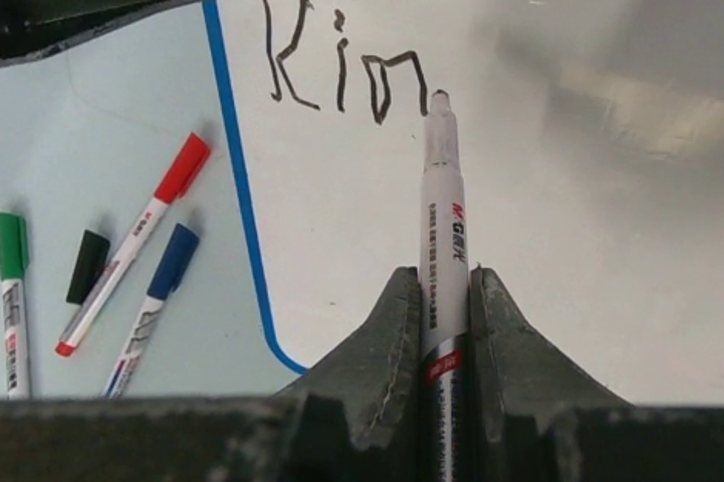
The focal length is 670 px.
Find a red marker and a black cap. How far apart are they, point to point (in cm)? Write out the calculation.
Red marker: at (181, 173), depth ≈ 37.6 cm
Black cap: at (94, 245), depth ≈ 37.4 cm
Difference in the image plane ≈ 6.4 cm
Depth difference = 37.6 - 37.4 = 0.2 cm
Straight-line distance = √(difference in the image plane² + depth difference²) = √(6.4² + 0.2²) = 6.4 cm
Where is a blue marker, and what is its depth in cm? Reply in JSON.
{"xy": [181, 245], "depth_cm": 36.5}
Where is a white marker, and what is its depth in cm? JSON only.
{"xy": [444, 261], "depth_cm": 13.4}
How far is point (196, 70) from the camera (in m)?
0.399
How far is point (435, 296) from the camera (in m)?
0.125
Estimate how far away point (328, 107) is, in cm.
23.3
